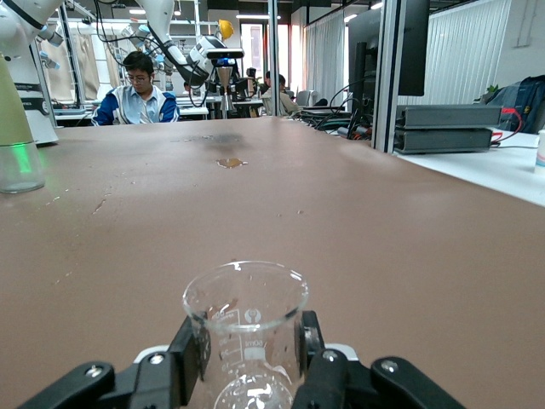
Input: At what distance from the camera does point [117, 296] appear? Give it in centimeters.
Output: Approximately 28.6 cm.
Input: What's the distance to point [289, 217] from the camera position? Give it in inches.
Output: Approximately 17.7 in.
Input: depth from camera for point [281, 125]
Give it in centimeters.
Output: Approximately 146.5 cm.
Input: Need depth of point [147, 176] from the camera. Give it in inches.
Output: Approximately 26.5 in.
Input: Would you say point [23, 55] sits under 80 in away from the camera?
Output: Yes.
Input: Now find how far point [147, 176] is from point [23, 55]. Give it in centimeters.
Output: Approximately 68.1 cm.
